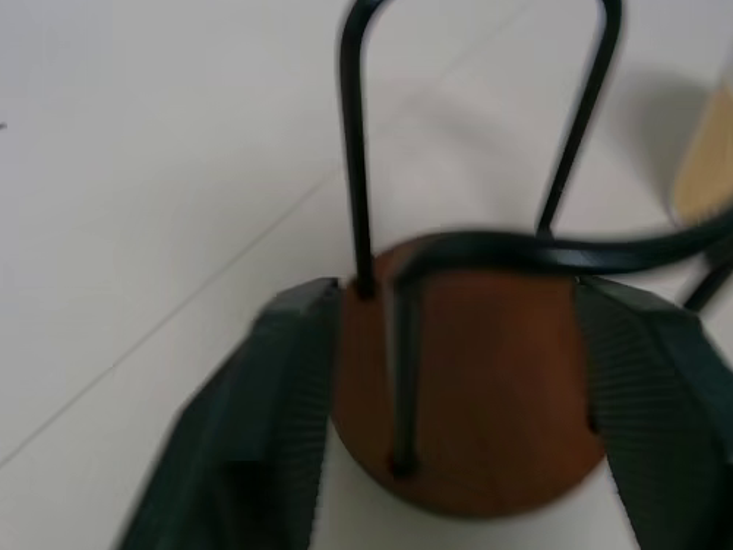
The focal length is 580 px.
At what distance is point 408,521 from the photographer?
17.7 centimetres

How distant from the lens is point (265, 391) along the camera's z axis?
6.8cm

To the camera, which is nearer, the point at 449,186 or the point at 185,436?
the point at 185,436

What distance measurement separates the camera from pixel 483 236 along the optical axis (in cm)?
8.1

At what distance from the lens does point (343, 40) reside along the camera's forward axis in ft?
0.437

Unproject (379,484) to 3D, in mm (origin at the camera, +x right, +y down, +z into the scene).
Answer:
(4, 66, 183)

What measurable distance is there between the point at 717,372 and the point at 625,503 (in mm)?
26

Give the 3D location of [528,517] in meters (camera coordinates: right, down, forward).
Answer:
(0.049, 0.073, 0.173)

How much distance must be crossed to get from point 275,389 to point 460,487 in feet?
0.408

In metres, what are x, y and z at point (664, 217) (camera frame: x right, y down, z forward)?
(0.128, -0.025, 0.240)

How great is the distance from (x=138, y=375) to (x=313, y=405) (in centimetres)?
15.9

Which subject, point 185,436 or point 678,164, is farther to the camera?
point 678,164

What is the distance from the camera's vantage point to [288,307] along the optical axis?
8.4 centimetres

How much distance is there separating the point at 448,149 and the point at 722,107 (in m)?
0.114

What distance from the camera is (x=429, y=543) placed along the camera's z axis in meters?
0.172

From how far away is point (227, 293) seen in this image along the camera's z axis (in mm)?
234

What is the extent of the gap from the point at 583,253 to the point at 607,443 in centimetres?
3.1

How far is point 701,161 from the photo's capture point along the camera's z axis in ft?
0.702

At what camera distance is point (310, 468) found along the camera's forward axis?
79 millimetres

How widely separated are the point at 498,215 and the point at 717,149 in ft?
0.281
